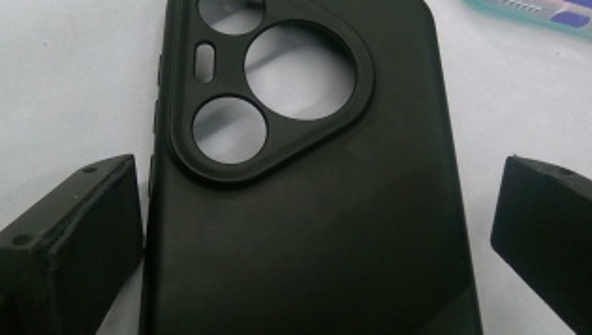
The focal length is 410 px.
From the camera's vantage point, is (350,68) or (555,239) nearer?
(555,239)

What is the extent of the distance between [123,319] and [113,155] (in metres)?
0.042

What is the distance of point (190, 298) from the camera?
83 millimetres

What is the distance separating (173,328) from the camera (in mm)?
81

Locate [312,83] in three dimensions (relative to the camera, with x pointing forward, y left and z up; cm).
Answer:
(12.1, -0.5, 2.5)

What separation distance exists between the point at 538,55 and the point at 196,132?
11.5 cm

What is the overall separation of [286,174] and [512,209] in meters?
0.048

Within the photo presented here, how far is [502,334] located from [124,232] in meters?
0.096

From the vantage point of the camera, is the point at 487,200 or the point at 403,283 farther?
the point at 487,200

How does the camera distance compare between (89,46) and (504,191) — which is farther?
(89,46)

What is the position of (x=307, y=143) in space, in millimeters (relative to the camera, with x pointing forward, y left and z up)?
(93, -2, 5)

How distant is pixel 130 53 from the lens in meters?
0.114

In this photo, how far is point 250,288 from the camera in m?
0.085

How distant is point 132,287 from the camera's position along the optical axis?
86mm

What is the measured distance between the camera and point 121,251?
0.077m

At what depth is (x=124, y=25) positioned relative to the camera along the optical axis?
116 mm

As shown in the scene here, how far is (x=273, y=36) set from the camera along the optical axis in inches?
4.84

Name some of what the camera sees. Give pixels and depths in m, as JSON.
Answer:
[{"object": "black phone case", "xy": [303, 206], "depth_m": 0.091}]
